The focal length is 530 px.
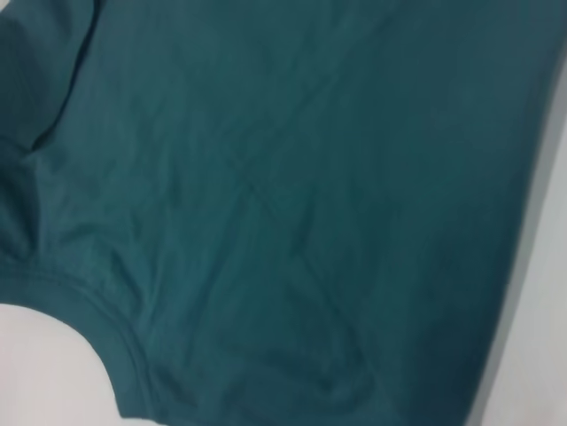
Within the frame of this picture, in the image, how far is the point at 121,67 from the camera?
1.274 ft

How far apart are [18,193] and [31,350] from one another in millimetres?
123

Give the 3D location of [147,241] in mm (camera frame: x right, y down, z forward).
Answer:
(-86, 16, 327)

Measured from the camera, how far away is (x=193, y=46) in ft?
1.15

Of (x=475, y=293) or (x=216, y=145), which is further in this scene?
(x=216, y=145)

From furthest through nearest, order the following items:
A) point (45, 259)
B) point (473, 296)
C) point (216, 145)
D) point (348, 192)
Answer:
point (45, 259)
point (216, 145)
point (348, 192)
point (473, 296)

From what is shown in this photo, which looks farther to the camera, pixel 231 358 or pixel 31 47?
pixel 31 47

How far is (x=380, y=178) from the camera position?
25.0 centimetres

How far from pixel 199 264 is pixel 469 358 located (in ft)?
0.49

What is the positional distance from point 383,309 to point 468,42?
0.413ft

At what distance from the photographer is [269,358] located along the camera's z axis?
0.26 metres

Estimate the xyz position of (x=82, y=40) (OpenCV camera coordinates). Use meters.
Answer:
(-0.160, -0.136, 0.421)

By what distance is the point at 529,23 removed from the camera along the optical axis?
0.759 feet

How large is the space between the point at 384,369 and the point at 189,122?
0.19 m

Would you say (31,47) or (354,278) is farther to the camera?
(31,47)

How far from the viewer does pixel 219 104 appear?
0.32 meters

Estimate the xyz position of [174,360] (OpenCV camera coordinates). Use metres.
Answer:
(-0.062, 0.079, 0.292)

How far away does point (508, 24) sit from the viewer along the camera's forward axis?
0.24 meters

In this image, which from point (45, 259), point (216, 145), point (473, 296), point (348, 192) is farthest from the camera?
point (45, 259)

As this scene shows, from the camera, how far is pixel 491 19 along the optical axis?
24.1cm

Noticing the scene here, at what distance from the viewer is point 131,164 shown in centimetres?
35.2

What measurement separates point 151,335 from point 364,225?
14.1 cm

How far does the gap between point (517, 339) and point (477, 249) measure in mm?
38
